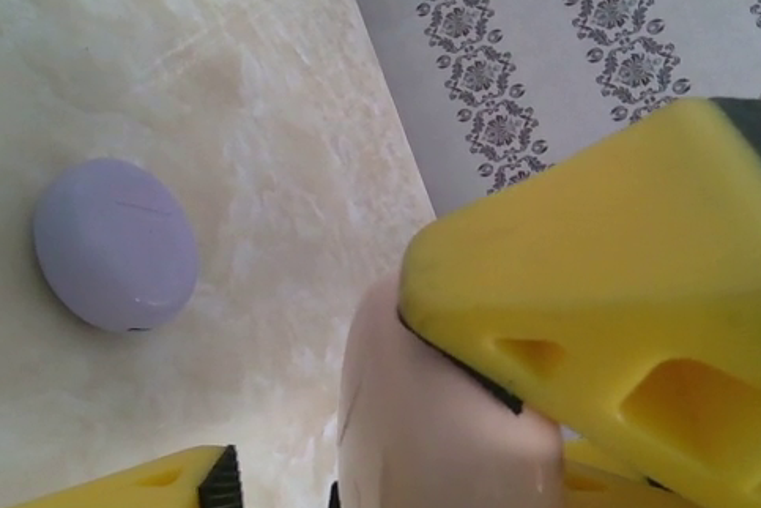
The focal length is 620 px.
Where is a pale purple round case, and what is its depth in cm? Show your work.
Position in the image: (115, 243)
Edge pixels: (51, 183), (178, 310)
Span in the image = sqrt((178 - 51)^2 + (310 - 183)^2) = 180 px
Real span: about 4.7 cm
Distance = focal length * real span / span in the image = 620 * 4.7 / 180 = 16.2 cm
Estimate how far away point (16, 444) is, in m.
0.14
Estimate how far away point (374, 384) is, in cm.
7.2
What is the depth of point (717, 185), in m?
0.06
